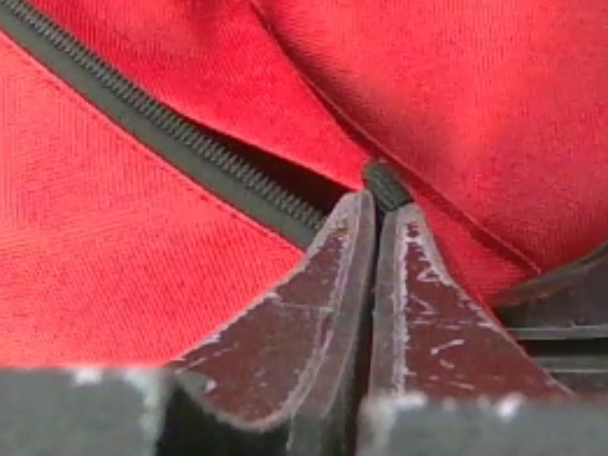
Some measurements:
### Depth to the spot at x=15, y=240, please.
0.214 m, roughly.

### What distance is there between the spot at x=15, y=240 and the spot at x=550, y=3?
roughly 0.136 m

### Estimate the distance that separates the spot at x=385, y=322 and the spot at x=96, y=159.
About 0.133 m, straight-line.

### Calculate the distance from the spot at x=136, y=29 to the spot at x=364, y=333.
The distance is about 0.163 m.

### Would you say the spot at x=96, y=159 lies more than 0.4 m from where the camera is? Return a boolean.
False

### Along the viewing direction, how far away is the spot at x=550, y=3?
The depth is 0.214 m.

